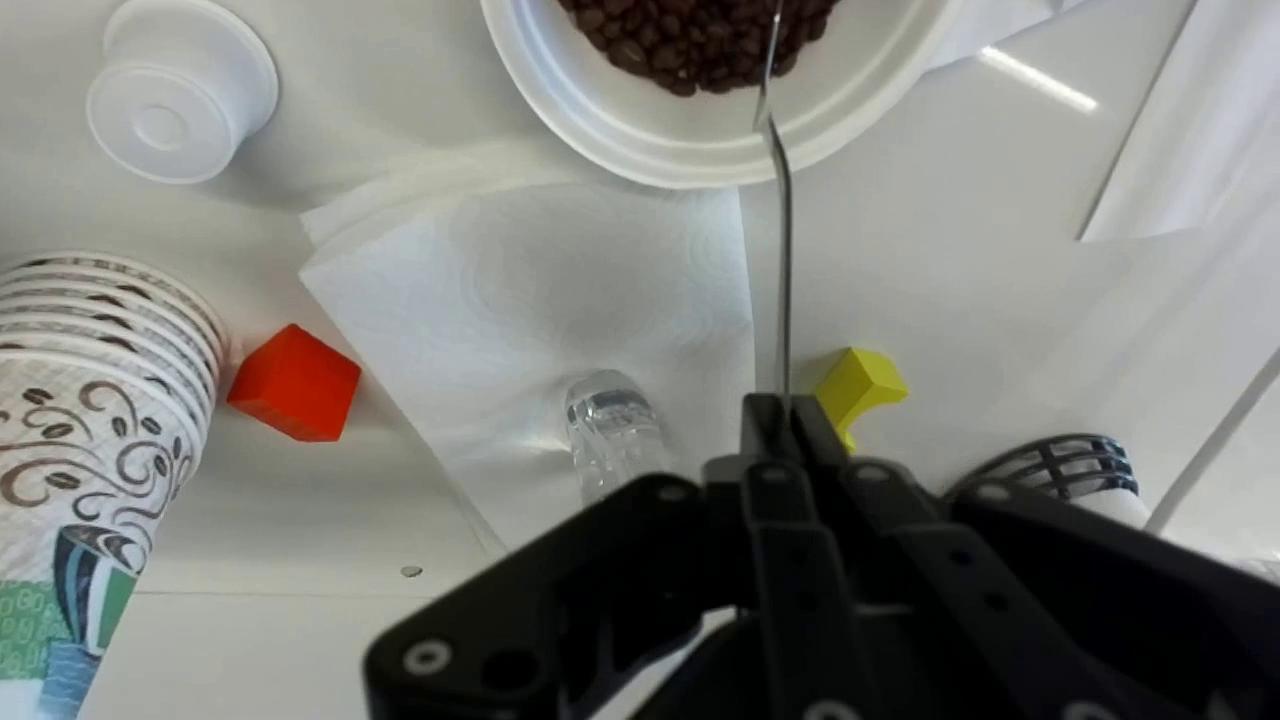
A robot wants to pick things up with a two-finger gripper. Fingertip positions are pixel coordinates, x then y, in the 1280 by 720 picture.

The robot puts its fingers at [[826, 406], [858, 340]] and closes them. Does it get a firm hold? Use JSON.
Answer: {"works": true}

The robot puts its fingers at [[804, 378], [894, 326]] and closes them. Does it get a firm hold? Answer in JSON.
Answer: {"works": false, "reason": "slips"}

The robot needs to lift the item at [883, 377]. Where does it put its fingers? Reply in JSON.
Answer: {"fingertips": [[817, 399], [906, 352]]}

